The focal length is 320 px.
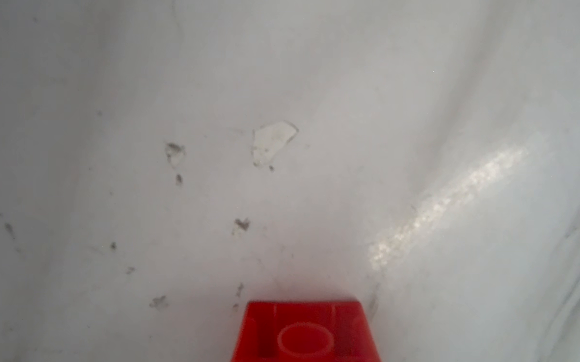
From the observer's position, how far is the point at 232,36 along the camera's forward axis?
8.0 centimetres

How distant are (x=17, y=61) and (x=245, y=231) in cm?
6.3

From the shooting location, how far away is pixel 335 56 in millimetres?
80

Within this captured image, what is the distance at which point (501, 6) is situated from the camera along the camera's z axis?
0.259ft

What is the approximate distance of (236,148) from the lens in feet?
0.271

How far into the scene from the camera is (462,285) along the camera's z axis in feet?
0.286

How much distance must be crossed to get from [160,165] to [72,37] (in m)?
0.032

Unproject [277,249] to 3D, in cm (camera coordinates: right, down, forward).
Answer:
(-0.3, 1.7, 8.6)

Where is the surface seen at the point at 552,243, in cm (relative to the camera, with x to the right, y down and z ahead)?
(7.4, 1.7, 8.6)

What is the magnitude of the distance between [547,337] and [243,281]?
9.2 cm

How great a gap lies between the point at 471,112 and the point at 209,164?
2.64 inches

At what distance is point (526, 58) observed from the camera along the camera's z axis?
8.0 centimetres

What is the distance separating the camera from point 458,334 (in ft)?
0.291

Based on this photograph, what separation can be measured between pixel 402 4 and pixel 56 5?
0.256ft

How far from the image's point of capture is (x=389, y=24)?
0.261ft

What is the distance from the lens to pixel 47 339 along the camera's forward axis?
0.088 meters

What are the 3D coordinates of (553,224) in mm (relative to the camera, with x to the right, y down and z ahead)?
(73, 11, 85)

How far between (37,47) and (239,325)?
7.9 centimetres
